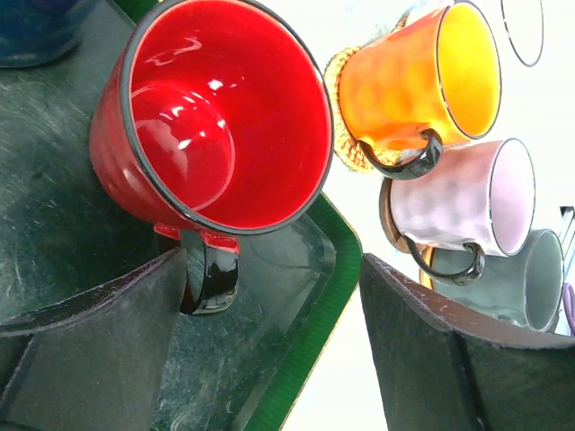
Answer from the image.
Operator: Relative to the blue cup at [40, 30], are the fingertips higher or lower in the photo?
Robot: The fingertips are lower in the photo.
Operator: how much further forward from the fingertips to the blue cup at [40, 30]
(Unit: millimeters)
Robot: Roughly 50 millimeters ahead of the tips.
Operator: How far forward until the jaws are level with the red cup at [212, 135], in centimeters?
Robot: About 6.8 centimeters.
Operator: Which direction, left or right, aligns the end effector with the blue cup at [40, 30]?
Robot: Hmm, left.
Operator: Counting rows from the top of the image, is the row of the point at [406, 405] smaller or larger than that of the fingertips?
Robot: The row number is larger for the point at [406, 405].
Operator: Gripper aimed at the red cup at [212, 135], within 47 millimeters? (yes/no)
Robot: Yes.
